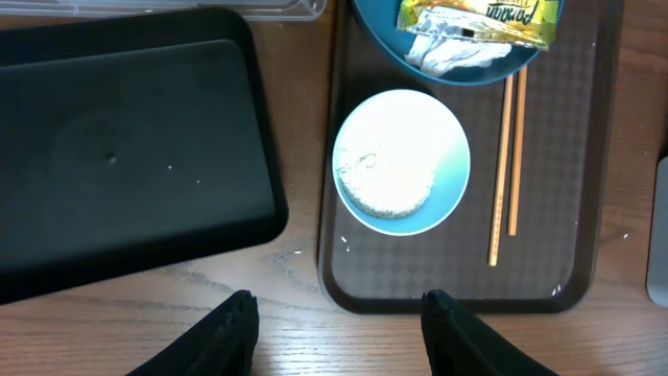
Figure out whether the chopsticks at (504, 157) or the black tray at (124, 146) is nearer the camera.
black tray

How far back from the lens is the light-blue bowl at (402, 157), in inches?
12.3

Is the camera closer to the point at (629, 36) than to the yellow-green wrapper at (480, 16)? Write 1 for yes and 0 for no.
0

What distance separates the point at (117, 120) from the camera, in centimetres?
27.7

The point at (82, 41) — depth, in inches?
9.9

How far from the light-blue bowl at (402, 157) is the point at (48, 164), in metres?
0.296

